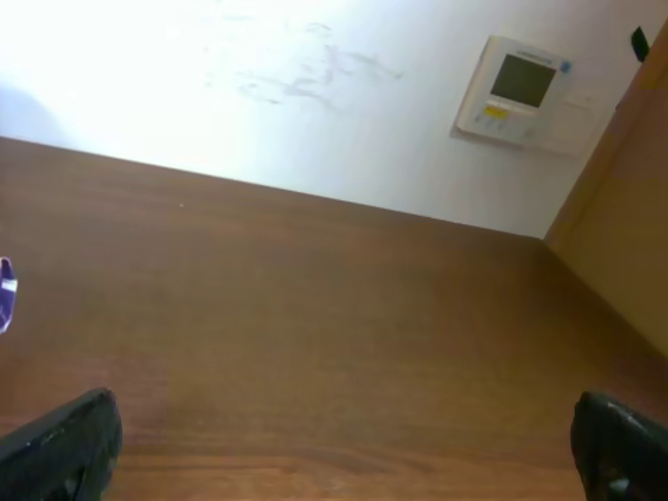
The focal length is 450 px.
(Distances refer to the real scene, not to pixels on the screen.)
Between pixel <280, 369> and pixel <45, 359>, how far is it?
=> 15.5 centimetres
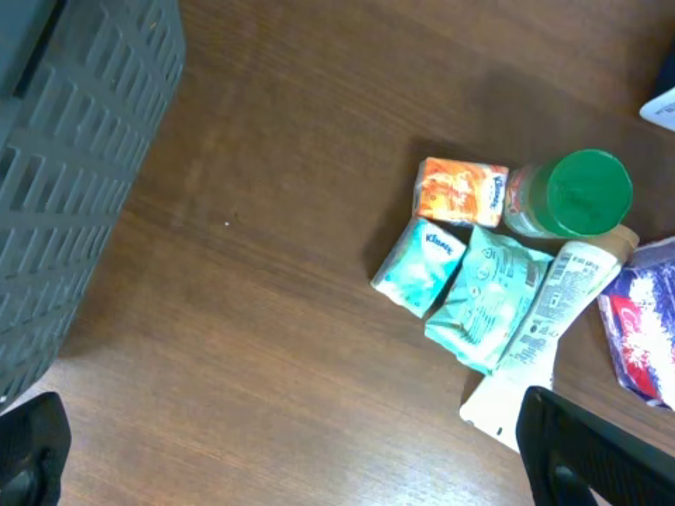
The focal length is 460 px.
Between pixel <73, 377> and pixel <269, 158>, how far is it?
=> 27.0 centimetres
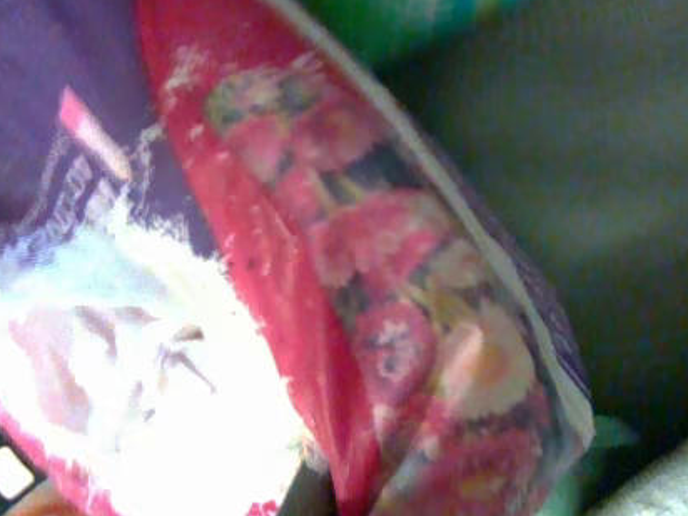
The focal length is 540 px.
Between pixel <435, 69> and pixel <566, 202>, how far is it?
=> 5.1 centimetres
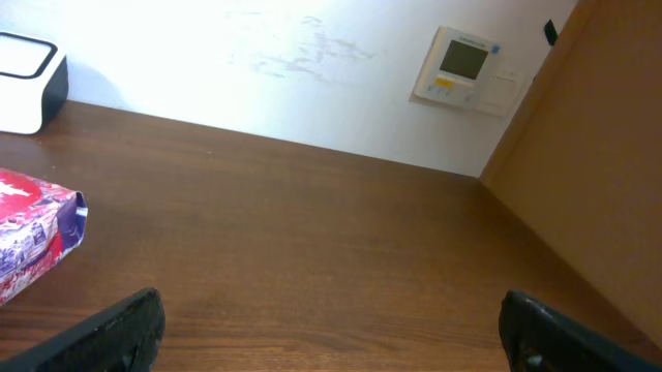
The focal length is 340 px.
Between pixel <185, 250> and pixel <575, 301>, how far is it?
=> 50.1 centimetres
